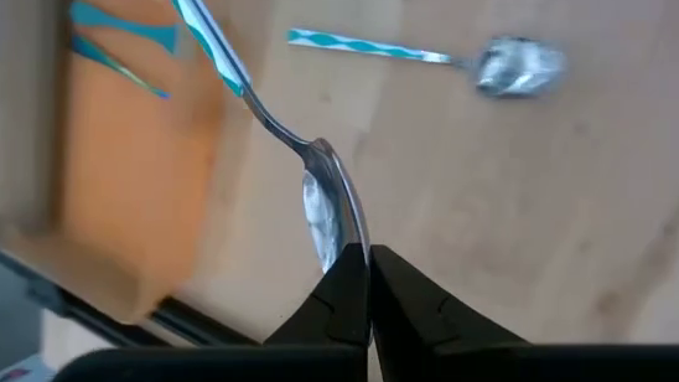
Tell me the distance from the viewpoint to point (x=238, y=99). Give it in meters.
I'd estimate 0.317 m.
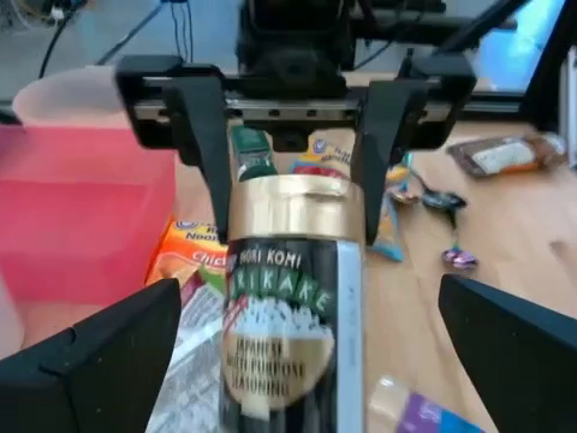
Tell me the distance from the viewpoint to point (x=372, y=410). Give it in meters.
I'd estimate 0.221 m.
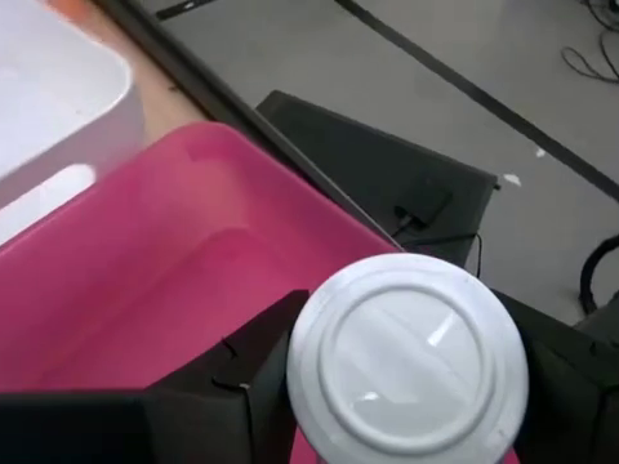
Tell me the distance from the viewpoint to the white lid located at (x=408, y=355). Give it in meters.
I'd estimate 0.074 m.
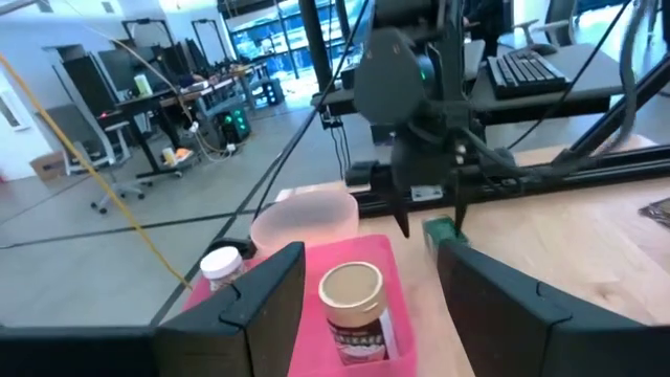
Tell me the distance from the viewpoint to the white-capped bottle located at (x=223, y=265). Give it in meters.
I'd estimate 0.381 m.
